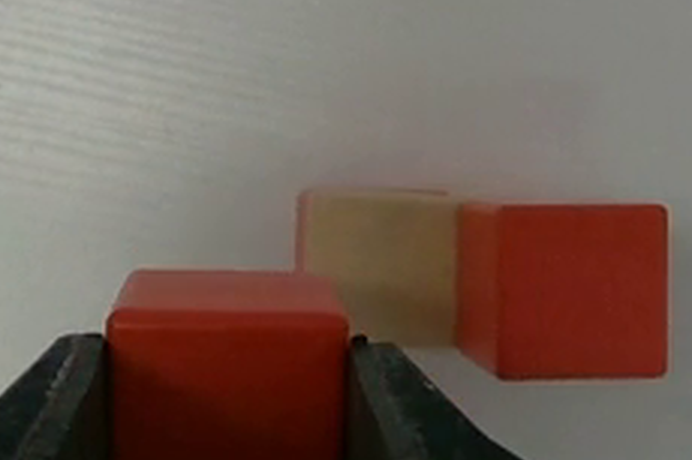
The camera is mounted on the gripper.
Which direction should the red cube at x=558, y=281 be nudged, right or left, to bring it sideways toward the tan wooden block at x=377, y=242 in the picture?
Left.
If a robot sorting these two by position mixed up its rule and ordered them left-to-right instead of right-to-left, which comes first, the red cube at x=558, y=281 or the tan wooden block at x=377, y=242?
The tan wooden block.
